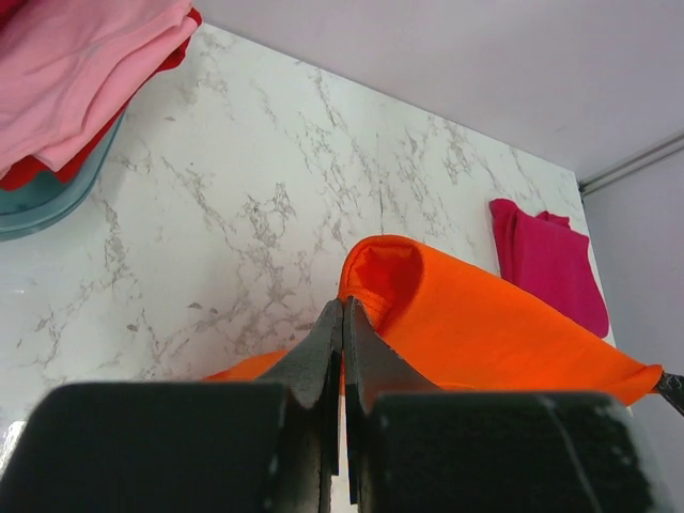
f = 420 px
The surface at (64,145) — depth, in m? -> 0.318 m from the camera.
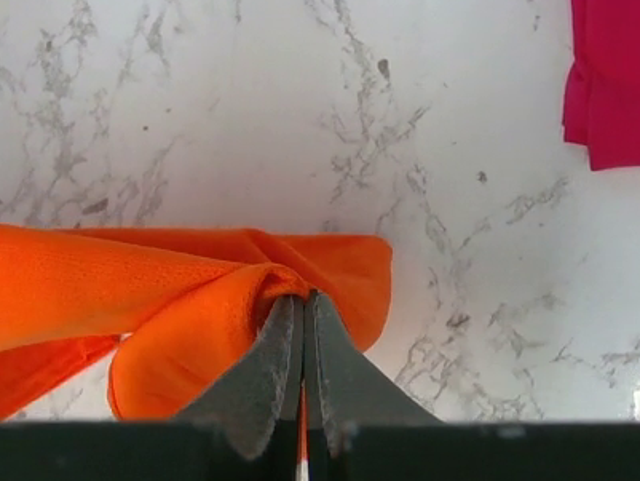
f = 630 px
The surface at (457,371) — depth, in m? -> 0.352 m from the camera.
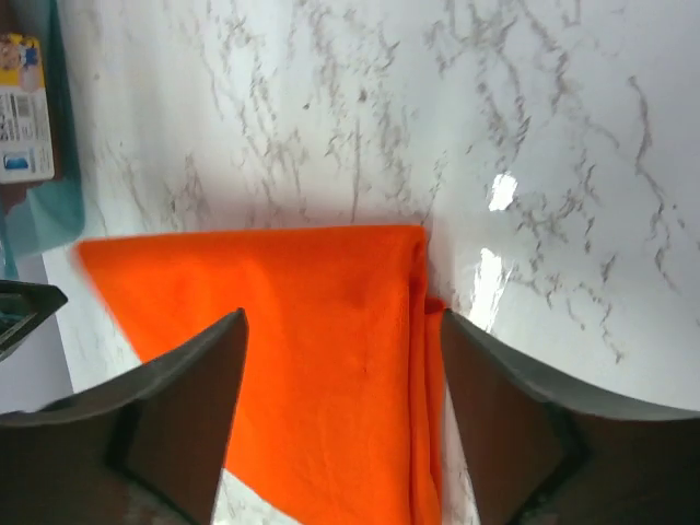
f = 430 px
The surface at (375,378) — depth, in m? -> 0.215 m from the camera.
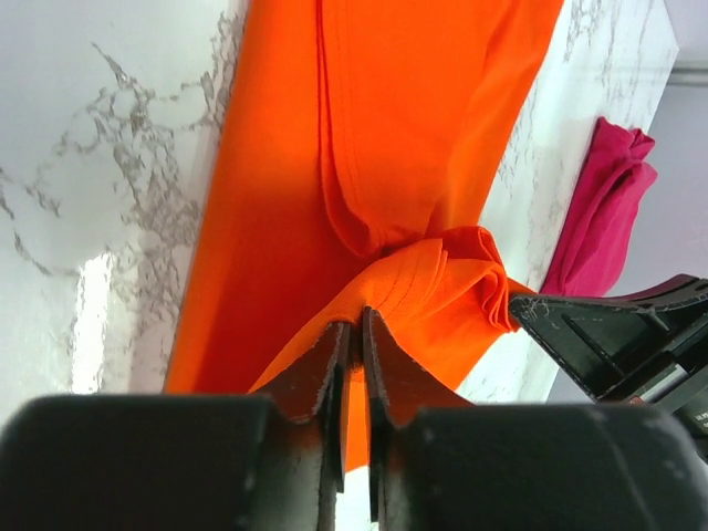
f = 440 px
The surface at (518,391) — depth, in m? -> 0.596 m from the camera.
